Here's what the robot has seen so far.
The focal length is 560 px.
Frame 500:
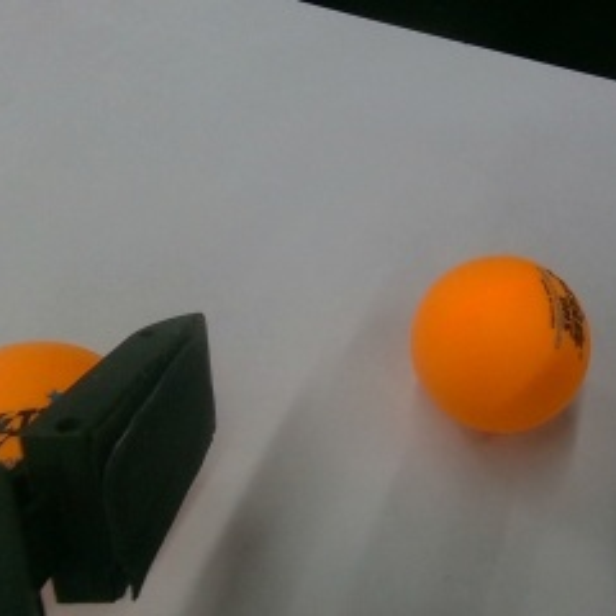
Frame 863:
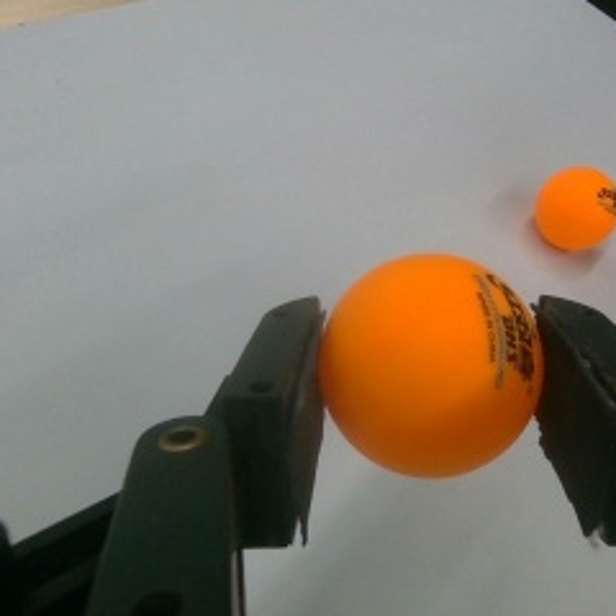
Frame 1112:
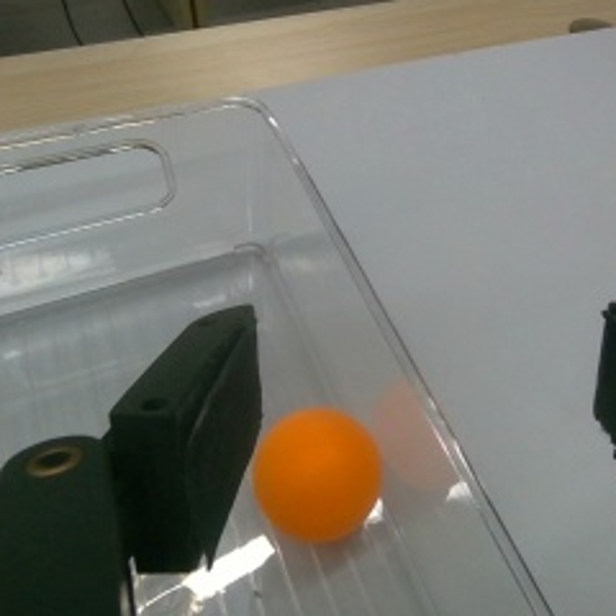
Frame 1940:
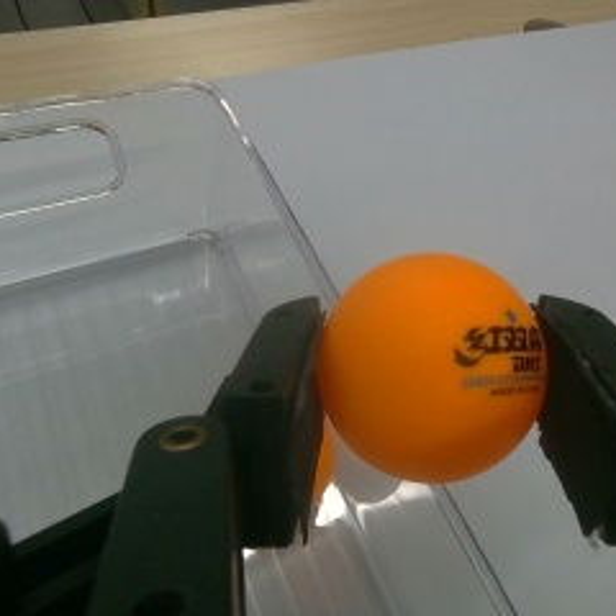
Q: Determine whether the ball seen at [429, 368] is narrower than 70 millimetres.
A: Yes
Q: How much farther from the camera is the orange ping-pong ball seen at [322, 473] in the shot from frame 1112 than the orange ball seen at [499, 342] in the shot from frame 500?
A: 52 millimetres
